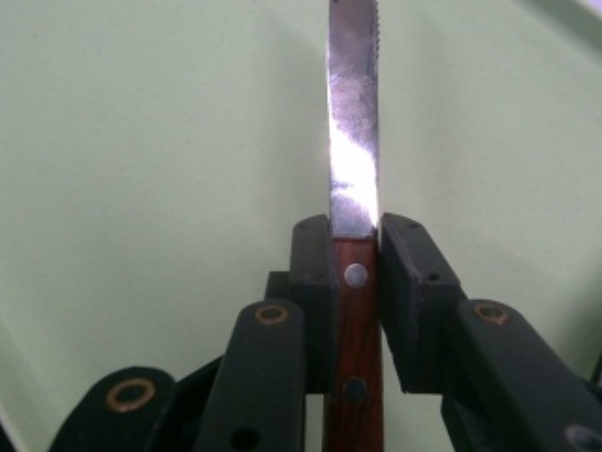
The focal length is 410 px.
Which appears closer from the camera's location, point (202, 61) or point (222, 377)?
point (222, 377)

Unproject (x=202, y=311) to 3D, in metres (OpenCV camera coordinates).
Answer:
(-0.037, 0.032, 0.157)

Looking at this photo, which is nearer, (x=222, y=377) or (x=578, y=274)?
(x=222, y=377)

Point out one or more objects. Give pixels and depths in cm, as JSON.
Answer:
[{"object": "serrated steel blade", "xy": [352, 121], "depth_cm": 9.4}, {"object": "wooden handle", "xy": [352, 347], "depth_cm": 8.9}]

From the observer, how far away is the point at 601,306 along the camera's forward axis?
0.466 ft

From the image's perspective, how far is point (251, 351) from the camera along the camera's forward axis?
0.062 m

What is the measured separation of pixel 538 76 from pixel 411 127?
5.8cm

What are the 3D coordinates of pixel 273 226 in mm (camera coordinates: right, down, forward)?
(-11, 0, 163)

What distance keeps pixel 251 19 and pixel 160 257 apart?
0.380ft

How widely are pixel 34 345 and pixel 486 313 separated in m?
0.164

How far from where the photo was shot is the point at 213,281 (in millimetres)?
159

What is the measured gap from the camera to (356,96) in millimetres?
94

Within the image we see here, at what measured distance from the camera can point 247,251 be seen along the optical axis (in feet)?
0.529

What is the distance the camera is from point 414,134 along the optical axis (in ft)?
0.547

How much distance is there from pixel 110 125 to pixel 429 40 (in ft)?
0.478

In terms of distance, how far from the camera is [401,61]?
176 millimetres

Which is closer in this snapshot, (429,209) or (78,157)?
(429,209)

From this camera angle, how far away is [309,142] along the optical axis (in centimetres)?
17.1
